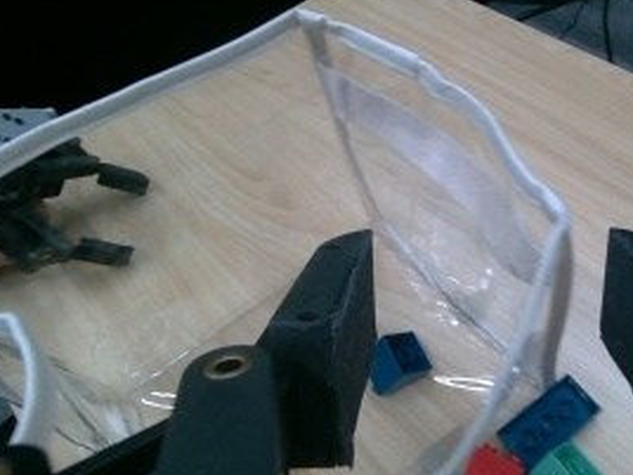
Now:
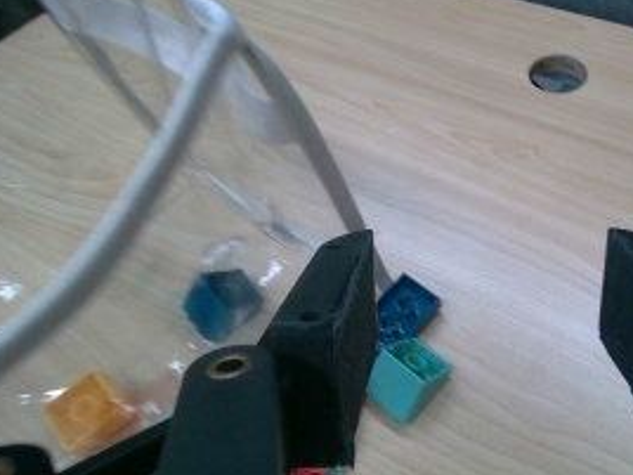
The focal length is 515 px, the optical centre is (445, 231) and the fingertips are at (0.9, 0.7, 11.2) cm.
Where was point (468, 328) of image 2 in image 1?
[621, 441]
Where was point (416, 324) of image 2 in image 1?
[571, 427]
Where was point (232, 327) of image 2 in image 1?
[402, 388]
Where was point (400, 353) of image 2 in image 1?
[563, 457]
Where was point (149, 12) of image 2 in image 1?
[431, 129]
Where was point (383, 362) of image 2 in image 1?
[550, 467]
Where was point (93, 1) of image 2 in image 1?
[371, 100]
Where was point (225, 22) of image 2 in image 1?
[565, 217]
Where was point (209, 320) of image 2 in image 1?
[388, 381]
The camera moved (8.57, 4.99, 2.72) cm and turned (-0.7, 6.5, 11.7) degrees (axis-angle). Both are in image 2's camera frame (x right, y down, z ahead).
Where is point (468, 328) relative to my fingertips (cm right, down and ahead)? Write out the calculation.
Match in image 1: (621, 441)
Lens distortion: small
Corrected for the turn = (621, 441) rotated by (0.7, -6.5, -11.7) degrees = (594, 394)
Shift in x = 594 - 468 = 126 px
Pixels from centre = 594 - 445 = 149 px
Depth = (focal length × move right - pixels from centre × move ahead) / shift = (515 × 8.57 - 149 × 2.72) / 126 = (4413.55 - 405.28) / 126 = 4008.27 / 126 = 31.8 cm
Right of the camera = (x - centre x) × depth / focal length = (468 - 445) × 31.8 / 515 = 1.4 cm
Down from the camera = (y - centre y) × depth / focal length = (328 - 231) × 31.8 / 515 = 6.0 cm
Offset = (right, down, depth) - fingertips = (1.4, 6.0, 31.8) - (0.9, 0.7, 11.2) = (0.5, 5.3, 20.6) cm
Would closing now pinch that exact spot? no
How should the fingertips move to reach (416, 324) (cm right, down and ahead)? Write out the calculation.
Match in image 1: (571, 427)
Lens distortion: small
Corrected for the turn = (571, 427) rotated by (0.7, -6.5, -11.7) degrees = (546, 392)
Shift in x = 546 - 416 = 130 px
Pixels from centre = 546 - 445 = 101 px
Depth = (focal length × move right - pixels from centre × move ahead) / shift = (515 × 8.57 - 101 × 2.72) / 130 = (4413.55 - 274.72) / 130 = 4138.83 / 130 = 31.8 cm
Right of the camera = (x - centre x) × depth / focal length = (416 - 445) × 31.8 / 515 = -1.8 cm
Down from the camera = (y - centre y) × depth / focal length = (324 - 231) × 31.8 / 515 = 5.7 cm
Offset = (right, down, depth) - fingertips = (-1.8, 5.7, 31.8) - (0.9, 0.7, 11.2) = (-2.7, 5.0, 20.6) cm
Would closing now pinch that exact spot? no
